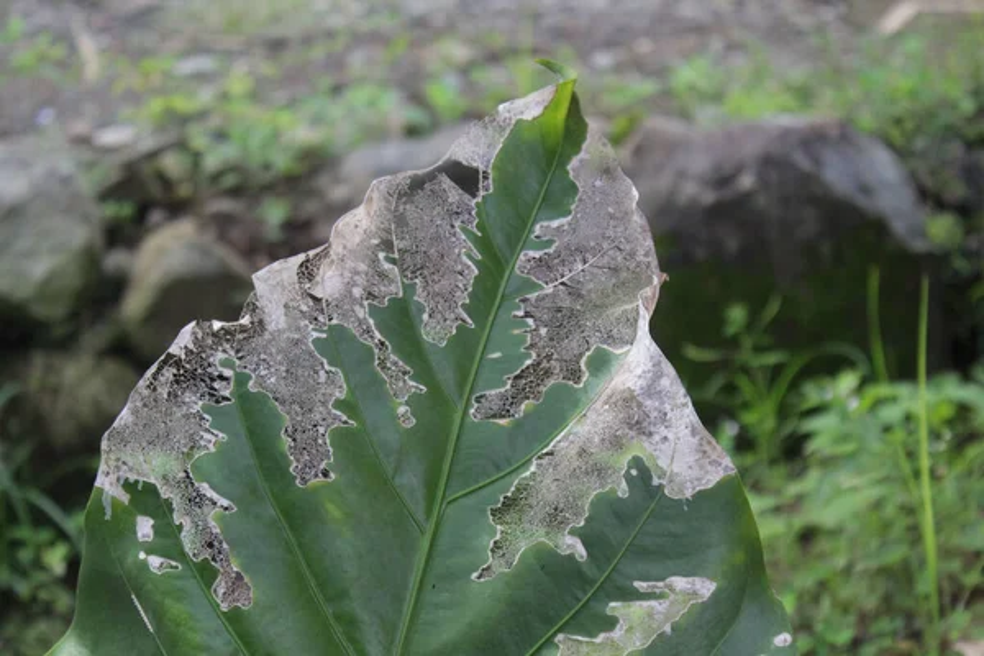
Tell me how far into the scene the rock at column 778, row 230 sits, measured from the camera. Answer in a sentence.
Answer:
The range from the camera to the rock at column 778, row 230 is 1.81 m.
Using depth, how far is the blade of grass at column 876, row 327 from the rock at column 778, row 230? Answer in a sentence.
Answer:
A string stretched from the blade of grass at column 876, row 327 to the rock at column 778, row 230 would measure 0.17 m.
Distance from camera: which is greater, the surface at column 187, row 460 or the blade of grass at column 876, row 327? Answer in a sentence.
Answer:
Out of the surface at column 187, row 460 and the blade of grass at column 876, row 327, the one further from the camera is the blade of grass at column 876, row 327.
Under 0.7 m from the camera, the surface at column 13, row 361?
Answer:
no
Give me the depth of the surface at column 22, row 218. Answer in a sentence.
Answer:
Along the camera's viewing axis, the surface at column 22, row 218 is 1.74 m out.
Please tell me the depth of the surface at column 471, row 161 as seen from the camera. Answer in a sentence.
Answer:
The surface at column 471, row 161 has a depth from the camera of 0.89 m.
